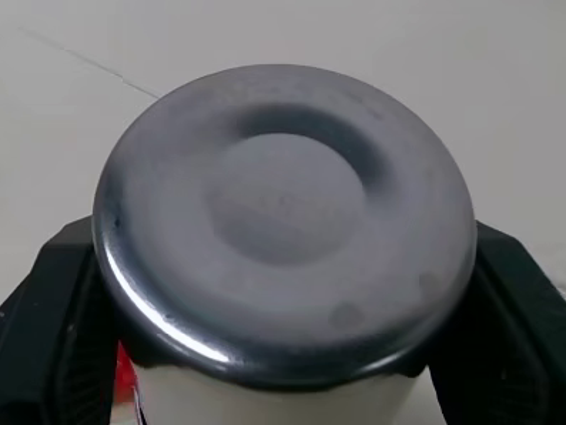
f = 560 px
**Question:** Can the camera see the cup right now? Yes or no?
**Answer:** yes

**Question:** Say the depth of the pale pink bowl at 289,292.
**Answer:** not in this picture

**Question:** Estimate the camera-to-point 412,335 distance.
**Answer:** 6.4 centimeters

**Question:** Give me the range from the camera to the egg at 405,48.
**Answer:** can't see any egg

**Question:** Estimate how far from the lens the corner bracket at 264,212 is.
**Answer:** no corner bracket in this image

